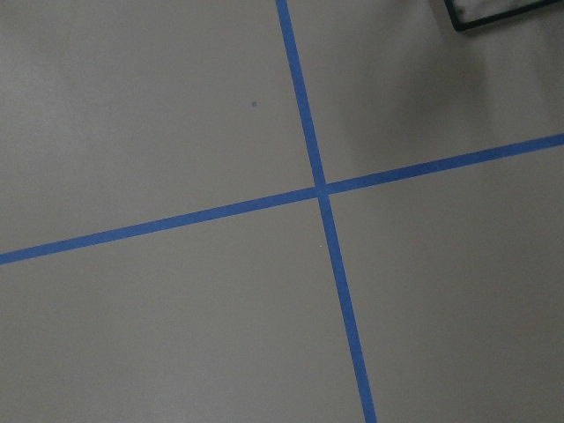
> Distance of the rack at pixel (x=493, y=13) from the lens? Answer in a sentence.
The rack at pixel (x=493, y=13) lies at roughly 0.36 meters from the camera.
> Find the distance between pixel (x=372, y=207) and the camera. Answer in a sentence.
Pixel (x=372, y=207) appears at a camera distance of 0.37 meters.
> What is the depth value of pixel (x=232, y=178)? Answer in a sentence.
The camera sees pixel (x=232, y=178) at a depth of 0.38 meters.
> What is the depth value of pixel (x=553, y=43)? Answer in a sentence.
Pixel (x=553, y=43) sits 0.36 meters from the camera.
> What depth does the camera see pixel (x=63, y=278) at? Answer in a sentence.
From the lens, pixel (x=63, y=278) is about 0.39 meters away.
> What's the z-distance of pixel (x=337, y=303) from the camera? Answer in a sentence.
The camera is separated from pixel (x=337, y=303) by 0.37 meters.
